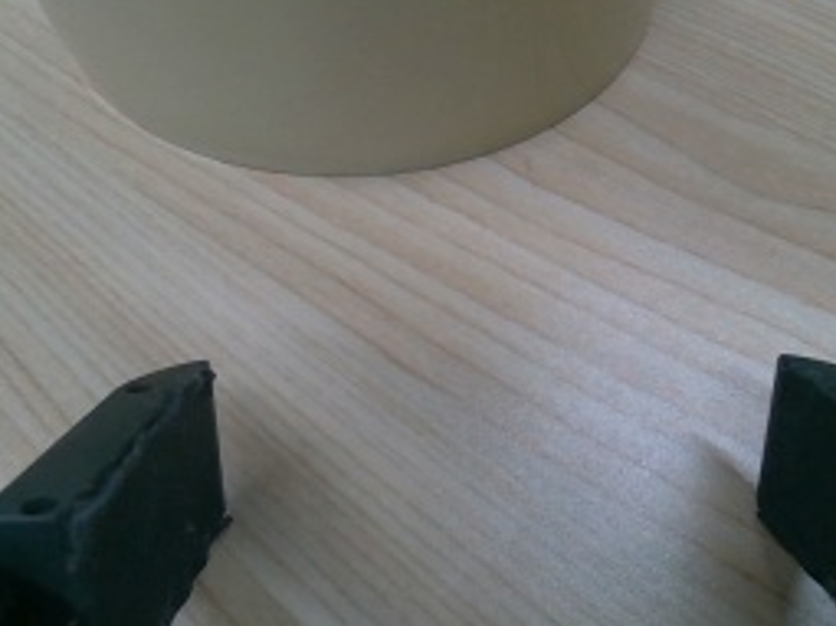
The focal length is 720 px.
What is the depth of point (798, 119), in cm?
13.9
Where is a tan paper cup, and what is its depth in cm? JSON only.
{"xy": [322, 63], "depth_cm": 11.2}
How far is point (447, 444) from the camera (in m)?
0.107
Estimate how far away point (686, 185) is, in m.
0.131
